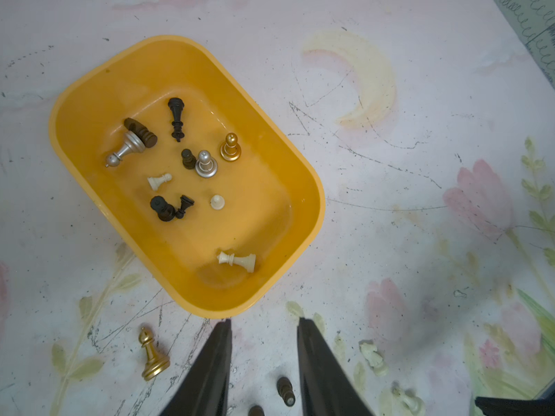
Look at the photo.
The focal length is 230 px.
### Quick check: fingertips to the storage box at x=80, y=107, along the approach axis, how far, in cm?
roughly 17 cm

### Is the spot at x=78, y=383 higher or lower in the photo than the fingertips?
lower

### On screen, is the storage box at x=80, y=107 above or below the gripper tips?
above

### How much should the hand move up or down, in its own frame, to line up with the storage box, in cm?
up 6 cm

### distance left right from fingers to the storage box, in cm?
left 17 cm

